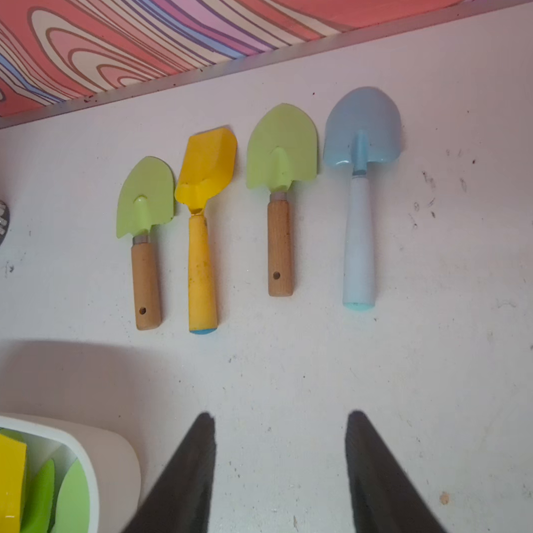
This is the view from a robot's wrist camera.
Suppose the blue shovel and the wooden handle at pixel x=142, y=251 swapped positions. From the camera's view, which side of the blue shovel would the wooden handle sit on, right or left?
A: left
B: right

B

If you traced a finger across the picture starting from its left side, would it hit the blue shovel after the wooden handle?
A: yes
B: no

A

